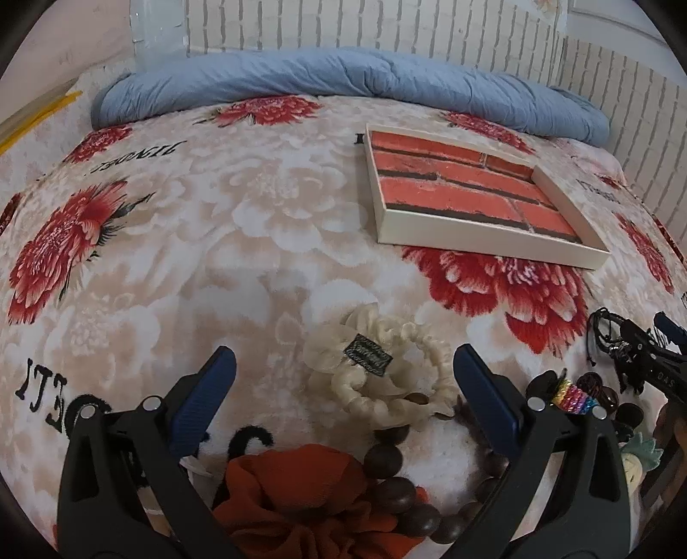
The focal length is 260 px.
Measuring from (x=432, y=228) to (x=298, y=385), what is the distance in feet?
0.505

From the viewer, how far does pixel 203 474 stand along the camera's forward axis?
3.80 inches

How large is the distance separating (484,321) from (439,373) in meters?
0.070

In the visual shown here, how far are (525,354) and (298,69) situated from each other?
767mm

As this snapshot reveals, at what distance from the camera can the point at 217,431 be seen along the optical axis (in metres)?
0.117

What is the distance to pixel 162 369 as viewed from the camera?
134 millimetres

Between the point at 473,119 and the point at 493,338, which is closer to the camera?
the point at 493,338

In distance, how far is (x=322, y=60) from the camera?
1.808ft

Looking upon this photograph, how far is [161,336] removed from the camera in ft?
0.485

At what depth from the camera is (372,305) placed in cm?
18.2

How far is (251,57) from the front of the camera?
550 mm

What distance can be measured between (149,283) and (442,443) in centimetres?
23.9

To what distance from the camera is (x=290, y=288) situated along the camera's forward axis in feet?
0.611

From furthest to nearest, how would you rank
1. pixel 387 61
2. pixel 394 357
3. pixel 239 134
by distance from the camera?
pixel 387 61 → pixel 239 134 → pixel 394 357

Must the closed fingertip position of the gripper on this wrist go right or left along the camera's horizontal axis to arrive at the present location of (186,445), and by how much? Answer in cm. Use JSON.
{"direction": "left", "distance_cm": 4.9}

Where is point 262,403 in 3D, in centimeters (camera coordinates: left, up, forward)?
(4.6, -7.3, 13.3)

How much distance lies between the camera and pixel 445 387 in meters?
0.132

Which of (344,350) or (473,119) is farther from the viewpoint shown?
(473,119)

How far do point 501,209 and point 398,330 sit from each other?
244 mm

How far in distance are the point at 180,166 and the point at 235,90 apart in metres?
0.422

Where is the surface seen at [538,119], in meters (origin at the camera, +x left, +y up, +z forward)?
(-0.670, 0.530, 0.609)

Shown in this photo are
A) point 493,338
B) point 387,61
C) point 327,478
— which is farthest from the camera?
point 387,61

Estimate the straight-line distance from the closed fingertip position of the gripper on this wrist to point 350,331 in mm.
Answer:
36

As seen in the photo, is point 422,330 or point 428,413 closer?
point 428,413

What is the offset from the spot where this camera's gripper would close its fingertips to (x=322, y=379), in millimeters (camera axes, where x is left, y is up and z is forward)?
(12, -27, 15)

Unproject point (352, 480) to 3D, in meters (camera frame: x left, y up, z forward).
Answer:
(-0.004, -0.092, 0.093)

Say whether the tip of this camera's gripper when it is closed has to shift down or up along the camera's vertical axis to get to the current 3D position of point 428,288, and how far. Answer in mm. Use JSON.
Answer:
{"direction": "up", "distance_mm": 24}
